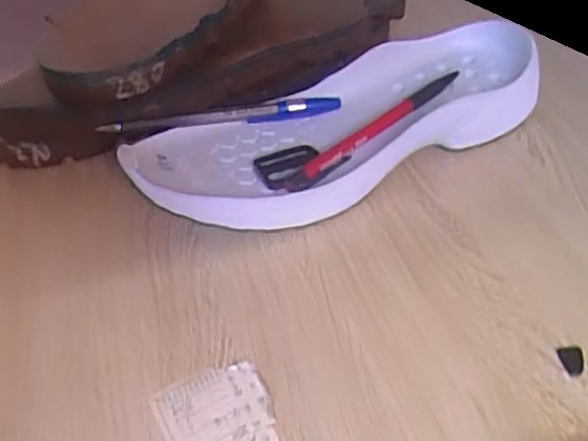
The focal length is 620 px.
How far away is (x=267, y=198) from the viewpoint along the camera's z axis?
0.333 m

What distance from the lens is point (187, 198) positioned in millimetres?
329

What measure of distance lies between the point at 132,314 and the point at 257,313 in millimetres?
65

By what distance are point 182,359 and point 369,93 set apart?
0.210 meters

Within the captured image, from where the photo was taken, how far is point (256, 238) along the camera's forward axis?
0.341 metres

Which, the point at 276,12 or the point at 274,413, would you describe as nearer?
the point at 274,413

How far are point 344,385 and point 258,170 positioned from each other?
0.139m

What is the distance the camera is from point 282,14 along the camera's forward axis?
0.449 meters

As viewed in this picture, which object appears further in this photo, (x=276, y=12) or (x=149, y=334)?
(x=276, y=12)

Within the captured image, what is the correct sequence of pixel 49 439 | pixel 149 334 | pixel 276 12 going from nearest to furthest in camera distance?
pixel 49 439
pixel 149 334
pixel 276 12

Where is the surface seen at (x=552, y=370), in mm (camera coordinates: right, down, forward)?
(115, 66, 276)

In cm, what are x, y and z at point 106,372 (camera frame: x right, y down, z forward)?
(-8.8, 7.1, 29.4)

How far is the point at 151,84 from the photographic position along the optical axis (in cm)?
37.3

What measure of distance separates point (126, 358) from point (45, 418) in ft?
0.141

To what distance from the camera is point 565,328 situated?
0.962 ft

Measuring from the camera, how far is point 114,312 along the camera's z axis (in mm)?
322

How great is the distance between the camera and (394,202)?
14.15 inches

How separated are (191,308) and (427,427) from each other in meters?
0.127

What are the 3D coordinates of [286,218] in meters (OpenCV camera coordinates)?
(-0.004, -0.001, 0.339)

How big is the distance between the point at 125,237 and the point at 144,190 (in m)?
0.043

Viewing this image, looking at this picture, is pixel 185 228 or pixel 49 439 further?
pixel 185 228

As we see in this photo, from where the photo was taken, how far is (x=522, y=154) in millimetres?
387

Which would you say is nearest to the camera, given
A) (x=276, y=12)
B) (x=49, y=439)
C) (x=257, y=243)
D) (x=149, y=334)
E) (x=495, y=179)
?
(x=49, y=439)
